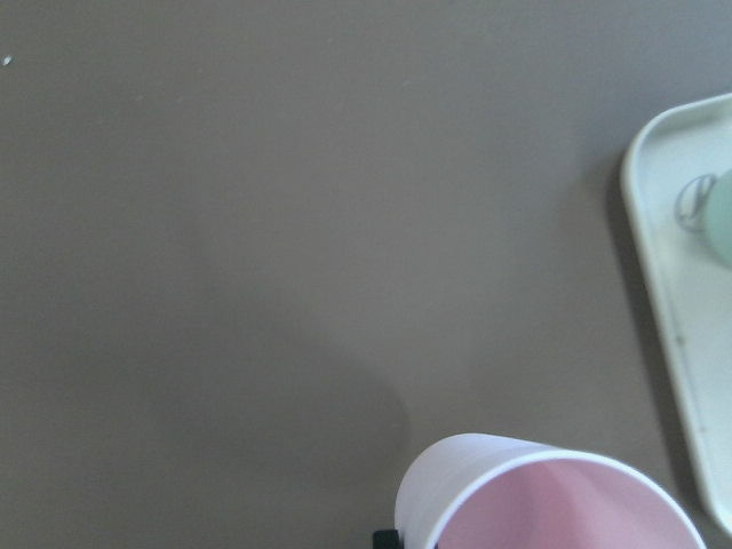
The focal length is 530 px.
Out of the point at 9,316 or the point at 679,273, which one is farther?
the point at 679,273

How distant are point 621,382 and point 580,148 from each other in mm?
121

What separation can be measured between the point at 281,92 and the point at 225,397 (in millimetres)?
149

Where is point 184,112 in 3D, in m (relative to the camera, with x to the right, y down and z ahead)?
(-0.087, -0.079, 0.255)

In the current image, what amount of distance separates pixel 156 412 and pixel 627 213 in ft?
0.824

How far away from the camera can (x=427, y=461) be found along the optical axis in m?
0.223

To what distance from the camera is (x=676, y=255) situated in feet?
0.895

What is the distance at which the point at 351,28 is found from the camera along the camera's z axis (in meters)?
0.266

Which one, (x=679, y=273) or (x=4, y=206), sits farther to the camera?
(x=679, y=273)

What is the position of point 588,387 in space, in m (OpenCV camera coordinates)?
(0.111, 0.055, 0.266)

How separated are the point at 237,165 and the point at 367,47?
88 millimetres

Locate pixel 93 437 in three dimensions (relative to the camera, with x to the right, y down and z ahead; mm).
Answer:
(-125, 73, 242)

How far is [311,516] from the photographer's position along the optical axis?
9.81 inches

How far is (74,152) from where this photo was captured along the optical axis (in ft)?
0.818

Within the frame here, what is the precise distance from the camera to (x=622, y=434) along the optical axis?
266 millimetres

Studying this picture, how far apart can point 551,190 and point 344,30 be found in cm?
13.1

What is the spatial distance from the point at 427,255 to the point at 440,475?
4.22 inches

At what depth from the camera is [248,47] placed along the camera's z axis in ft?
0.854

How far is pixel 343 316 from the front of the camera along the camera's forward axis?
10.09 inches

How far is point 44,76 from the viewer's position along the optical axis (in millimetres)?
250
